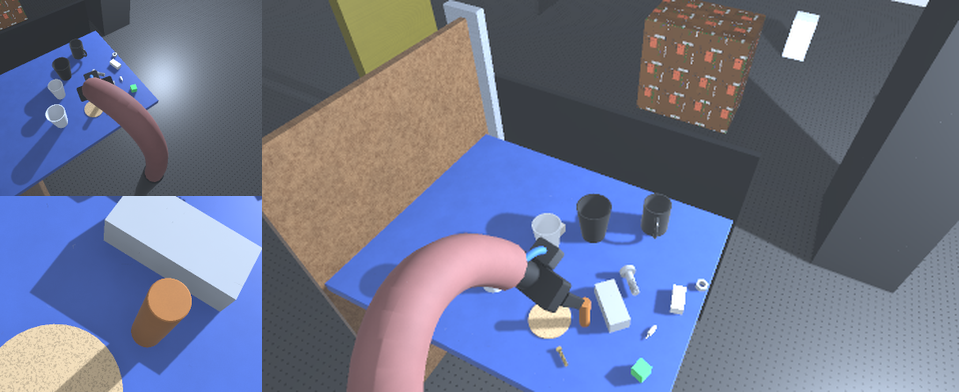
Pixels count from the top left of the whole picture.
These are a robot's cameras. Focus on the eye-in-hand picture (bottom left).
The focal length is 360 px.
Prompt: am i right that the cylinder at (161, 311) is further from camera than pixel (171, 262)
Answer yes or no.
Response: no

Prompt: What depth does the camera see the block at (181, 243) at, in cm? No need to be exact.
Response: Roughly 26 centimeters from the viewpoint.

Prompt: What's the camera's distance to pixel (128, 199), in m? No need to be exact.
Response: The camera is 0.27 meters from pixel (128, 199).

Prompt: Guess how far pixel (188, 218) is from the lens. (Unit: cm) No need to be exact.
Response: It's 27 centimeters away.

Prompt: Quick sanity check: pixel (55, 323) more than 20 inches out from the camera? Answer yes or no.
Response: no

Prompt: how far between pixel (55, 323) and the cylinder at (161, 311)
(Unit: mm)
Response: Roughly 109 millimeters.

